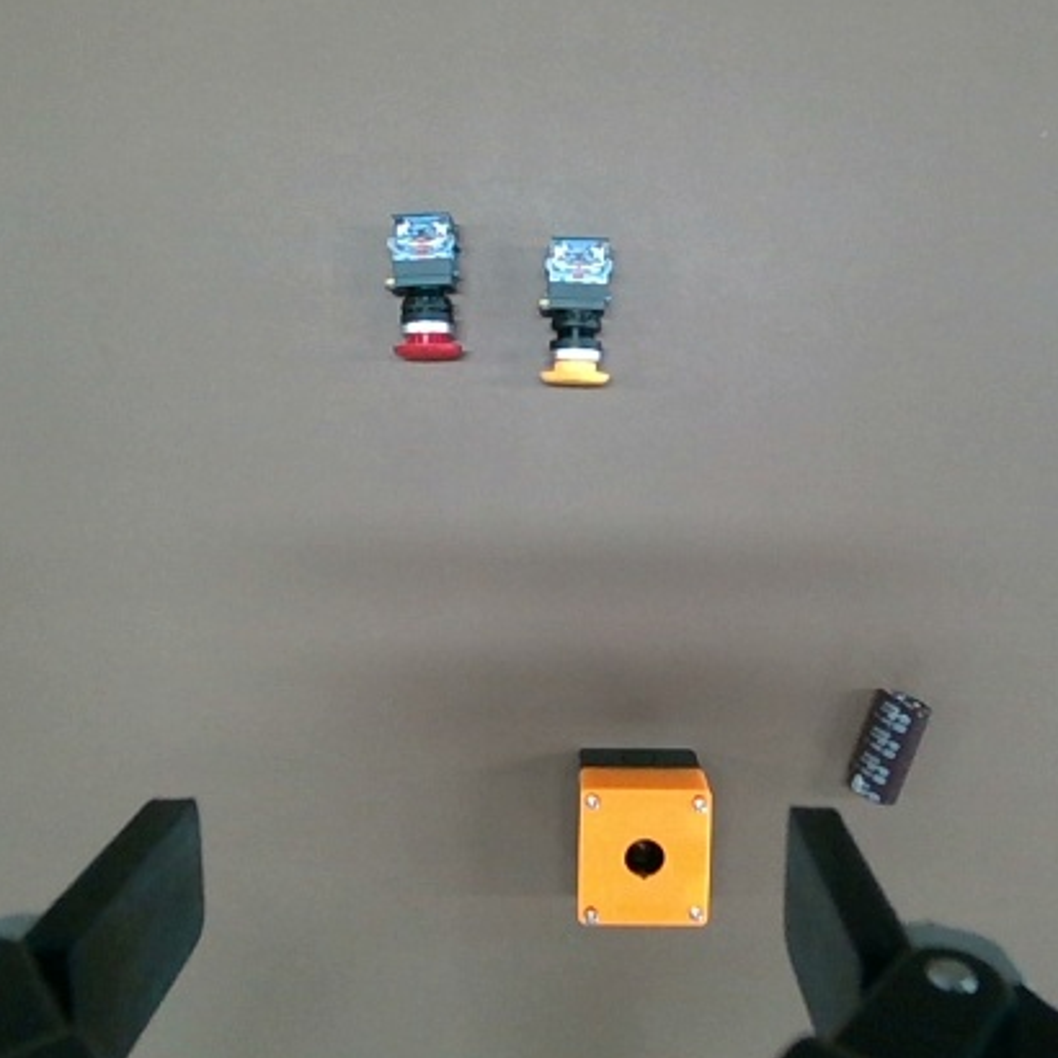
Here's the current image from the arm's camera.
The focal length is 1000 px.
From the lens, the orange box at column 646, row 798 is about 0.543 m away.
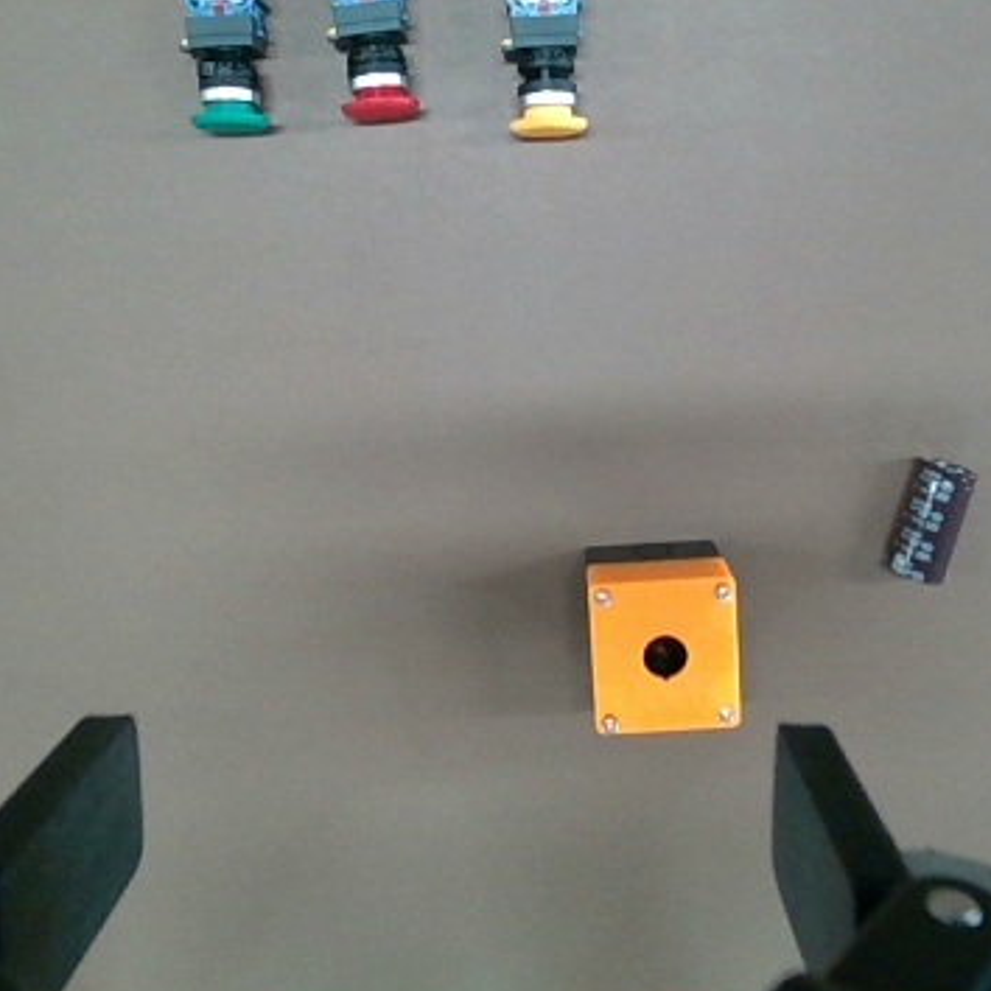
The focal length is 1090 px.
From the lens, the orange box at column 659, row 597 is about 0.527 m away.
